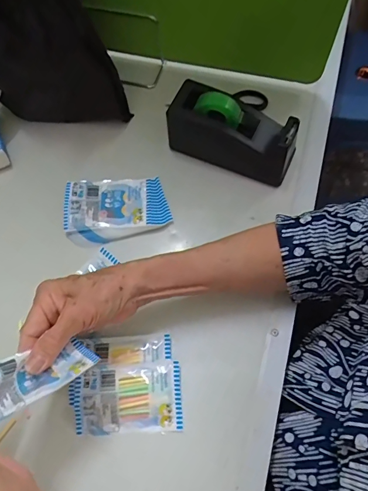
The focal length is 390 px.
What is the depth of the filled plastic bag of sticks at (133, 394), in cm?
39.0
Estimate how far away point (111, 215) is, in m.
0.469
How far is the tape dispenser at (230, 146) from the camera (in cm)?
46.8
